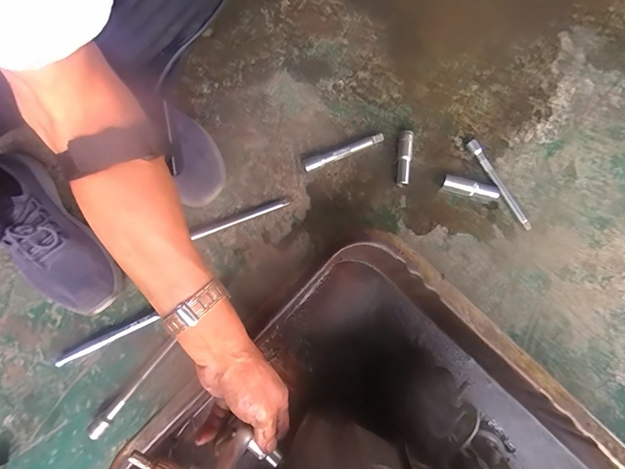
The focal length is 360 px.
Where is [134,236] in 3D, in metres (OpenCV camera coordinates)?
(-0.134, 0.002, 0.272)

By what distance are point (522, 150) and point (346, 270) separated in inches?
12.72

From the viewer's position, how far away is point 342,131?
55.3 centimetres

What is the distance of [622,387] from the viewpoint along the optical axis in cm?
48.2

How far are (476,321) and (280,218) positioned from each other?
0.947ft

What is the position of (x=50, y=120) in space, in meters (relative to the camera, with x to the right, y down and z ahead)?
(-0.180, -0.079, 0.249)

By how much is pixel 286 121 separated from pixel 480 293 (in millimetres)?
380

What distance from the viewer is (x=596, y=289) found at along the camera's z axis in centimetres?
50.8

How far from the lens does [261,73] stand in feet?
1.857

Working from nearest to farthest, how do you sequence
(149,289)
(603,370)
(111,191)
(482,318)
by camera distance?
(111,191), (149,289), (482,318), (603,370)

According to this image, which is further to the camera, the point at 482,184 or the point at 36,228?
the point at 482,184

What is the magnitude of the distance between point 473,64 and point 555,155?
0.186 meters

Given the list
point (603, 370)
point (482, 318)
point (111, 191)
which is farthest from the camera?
point (603, 370)

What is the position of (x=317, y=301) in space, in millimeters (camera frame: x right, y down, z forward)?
(6, 93, 500)

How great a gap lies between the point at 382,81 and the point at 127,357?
55.1cm

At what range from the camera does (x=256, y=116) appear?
55.7cm

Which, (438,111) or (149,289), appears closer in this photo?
(149,289)

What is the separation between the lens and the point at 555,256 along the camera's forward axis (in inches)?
20.37

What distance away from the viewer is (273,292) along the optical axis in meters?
0.520

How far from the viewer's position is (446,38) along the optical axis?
0.591 metres

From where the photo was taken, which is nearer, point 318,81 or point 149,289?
point 149,289

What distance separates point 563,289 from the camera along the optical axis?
1.680 feet

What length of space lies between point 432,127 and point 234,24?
0.358 m
